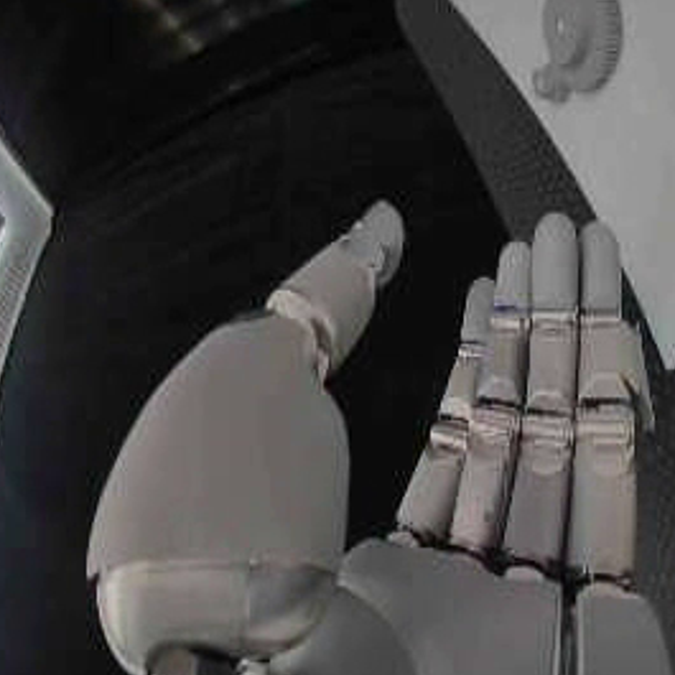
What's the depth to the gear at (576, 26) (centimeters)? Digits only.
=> 11.4
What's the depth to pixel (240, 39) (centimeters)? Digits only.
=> 81.5
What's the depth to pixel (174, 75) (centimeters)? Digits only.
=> 87.1
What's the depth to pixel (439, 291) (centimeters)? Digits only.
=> 59.0
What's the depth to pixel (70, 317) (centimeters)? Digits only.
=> 89.9
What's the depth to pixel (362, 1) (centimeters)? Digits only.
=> 76.6
